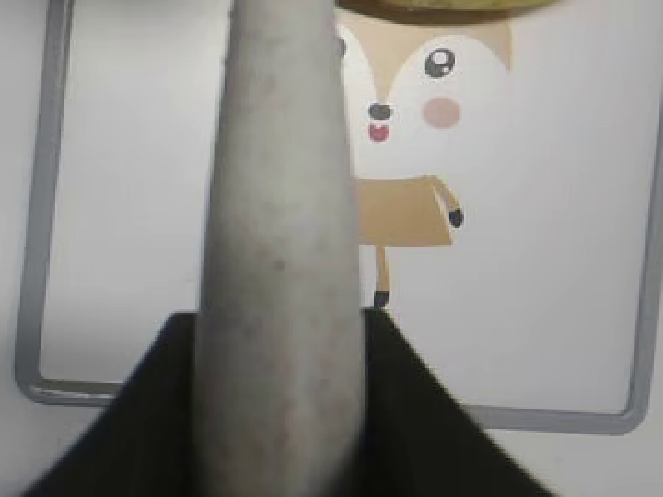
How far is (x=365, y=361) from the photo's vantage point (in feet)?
0.334

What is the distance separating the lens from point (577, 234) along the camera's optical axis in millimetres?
325

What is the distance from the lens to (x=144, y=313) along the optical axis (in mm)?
304

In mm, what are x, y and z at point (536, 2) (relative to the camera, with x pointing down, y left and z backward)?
(-81, -67, -297)

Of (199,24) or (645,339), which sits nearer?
(199,24)

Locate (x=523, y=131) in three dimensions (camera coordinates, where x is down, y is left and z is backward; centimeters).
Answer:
(-4.1, -6.7, -31.8)

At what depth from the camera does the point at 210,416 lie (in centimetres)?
8.9

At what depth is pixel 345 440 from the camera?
89 millimetres

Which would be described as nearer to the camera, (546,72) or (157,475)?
(157,475)

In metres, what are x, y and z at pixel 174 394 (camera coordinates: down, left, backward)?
(0.015, 0.016, -0.095)

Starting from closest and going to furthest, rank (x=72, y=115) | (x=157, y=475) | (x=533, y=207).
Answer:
(x=157, y=475) < (x=72, y=115) < (x=533, y=207)

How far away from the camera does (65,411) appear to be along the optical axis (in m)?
0.307

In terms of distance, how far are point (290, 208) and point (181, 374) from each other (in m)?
0.023

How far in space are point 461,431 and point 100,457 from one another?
34 mm

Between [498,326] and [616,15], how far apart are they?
0.383 feet

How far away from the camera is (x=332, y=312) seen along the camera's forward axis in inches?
3.59

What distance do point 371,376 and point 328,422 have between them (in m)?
0.013

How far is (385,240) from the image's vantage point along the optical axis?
31.4cm

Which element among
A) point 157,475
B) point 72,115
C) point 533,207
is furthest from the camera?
point 533,207

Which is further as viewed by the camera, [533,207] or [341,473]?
[533,207]

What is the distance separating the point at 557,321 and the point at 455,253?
44 millimetres

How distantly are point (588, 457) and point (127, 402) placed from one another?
277 millimetres

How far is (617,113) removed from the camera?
32.3cm
